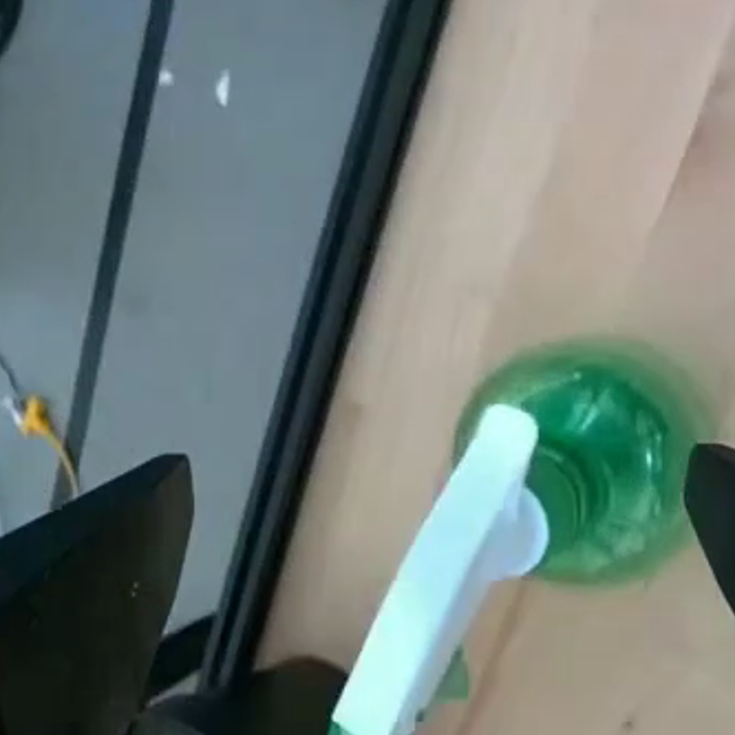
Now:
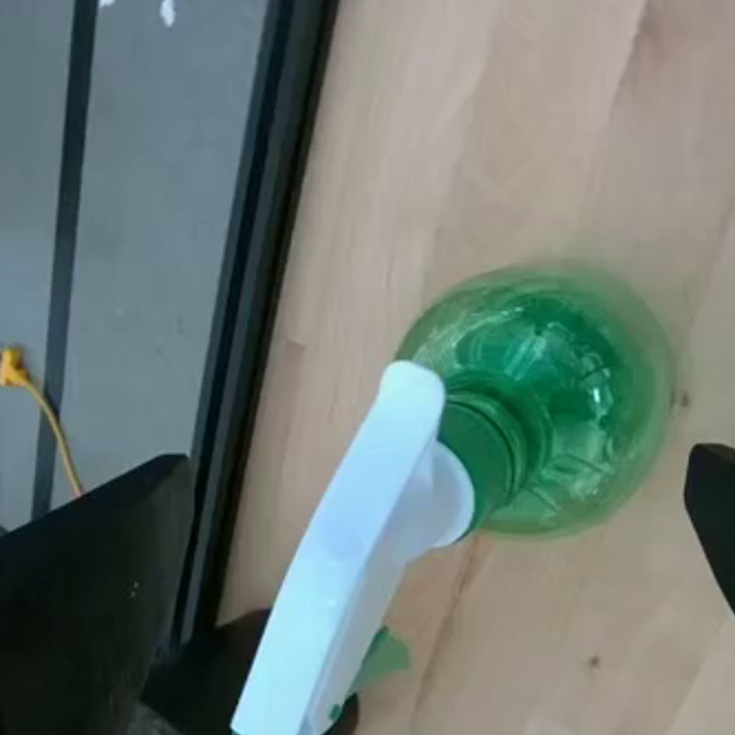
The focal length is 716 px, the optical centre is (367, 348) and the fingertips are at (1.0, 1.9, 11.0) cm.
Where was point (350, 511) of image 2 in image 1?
[445, 533]
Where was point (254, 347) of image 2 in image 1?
[317, 404]
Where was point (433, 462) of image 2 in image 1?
[519, 499]
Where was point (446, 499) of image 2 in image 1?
[527, 533]
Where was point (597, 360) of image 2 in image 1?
[650, 426]
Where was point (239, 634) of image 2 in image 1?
[278, 676]
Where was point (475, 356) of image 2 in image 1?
[539, 415]
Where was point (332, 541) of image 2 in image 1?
[427, 559]
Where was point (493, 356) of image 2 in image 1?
[556, 415]
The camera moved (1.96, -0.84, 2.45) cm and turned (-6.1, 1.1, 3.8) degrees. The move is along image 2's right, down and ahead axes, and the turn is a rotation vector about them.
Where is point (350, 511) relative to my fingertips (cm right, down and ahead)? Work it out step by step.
Match in image 1: (445, 533)
Lens distortion: small
With the camera's turn undone = (445, 533) rotated by (6.1, -1.1, -3.8) degrees = (439, 448)
Parallax in x = 439 - 350 = 89 px
Pixels from centre = 439 - 367 = 72 px
Depth = (focal length * move right - pixels from centre * move ahead) / parallax = (716 * 1.96 - 72 * 2.45) / 89 = (1403.36 - 176.4) / 89 = 1226.96 / 89 = 13.8 cm
Right of the camera = (x - centre x) * depth / focal length = (350 - 367) * 13.8 / 716 = -0.3 cm
Down from the camera = (y - centre y) * depth / focal length = (511 - 348) * 13.8 / 716 = 3.1 cm
Offset = (right, down, depth) - fingertips = (-0.3, 3.1, 13.8) - (1.0, 1.9, 11.0) = (-1.3, 1.2, 2.8) cm
Between the fingers? no
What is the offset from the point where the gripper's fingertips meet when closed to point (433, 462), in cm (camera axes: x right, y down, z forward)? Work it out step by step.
Match in image 1: (519, 499)
Lens distortion: small
With the camera's turn undone = (519, 499) rotated by (6.1, -1.1, -3.8) degrees = (509, 411)
Parallax in x = 509 - 433 = 76 px
Pixels from centre = 509 - 367 = 142 px
Depth = (focal length * move right - pixels from centre * move ahead) / parallax = (716 * 1.96 - 142 * 2.45) / 76 = (1403.36 - 347.9) / 76 = 1055.46 / 76 = 13.9 cm
Right of the camera = (x - centre x) * depth / focal length = (433 - 367) * 13.9 / 716 = 1.3 cm
Down from the camera = (y - centre y) * depth / focal length = (462 - 348) * 13.9 / 716 = 2.2 cm
Offset = (right, down, depth) - fingertips = (1.3, 2.2, 13.9) - (1.0, 1.9, 11.0) = (0.3, 0.3, 2.9) cm
Between the fingers? no
